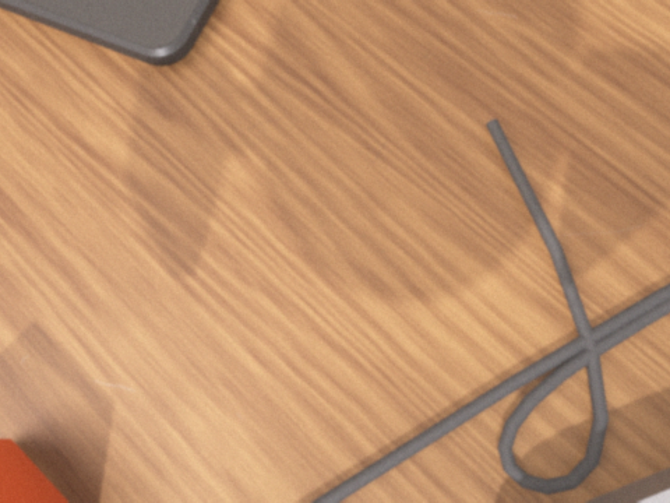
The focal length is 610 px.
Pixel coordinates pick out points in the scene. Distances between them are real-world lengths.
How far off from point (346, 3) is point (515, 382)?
12.6 centimetres

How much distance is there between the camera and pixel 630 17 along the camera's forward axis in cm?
18.9

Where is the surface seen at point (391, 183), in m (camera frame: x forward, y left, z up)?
(0.176, -0.016, 0.019)

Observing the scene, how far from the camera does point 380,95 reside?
18.4 centimetres

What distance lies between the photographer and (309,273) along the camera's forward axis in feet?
0.554

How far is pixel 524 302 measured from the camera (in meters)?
0.164

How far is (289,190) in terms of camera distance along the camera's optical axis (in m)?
0.176

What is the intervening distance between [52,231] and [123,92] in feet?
0.156

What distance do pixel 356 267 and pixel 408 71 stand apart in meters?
0.064

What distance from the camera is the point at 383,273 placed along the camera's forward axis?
6.61 inches

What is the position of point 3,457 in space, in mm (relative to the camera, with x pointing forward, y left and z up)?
(146, 79, -49)

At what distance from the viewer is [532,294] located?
6.48 inches

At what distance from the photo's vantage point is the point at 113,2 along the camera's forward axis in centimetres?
18.8

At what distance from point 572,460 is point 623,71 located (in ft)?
0.371

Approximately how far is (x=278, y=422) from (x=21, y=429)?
67 millimetres

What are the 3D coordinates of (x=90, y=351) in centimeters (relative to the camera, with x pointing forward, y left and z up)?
(16.5, 6.6, -2.7)

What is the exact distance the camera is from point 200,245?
17.3 centimetres
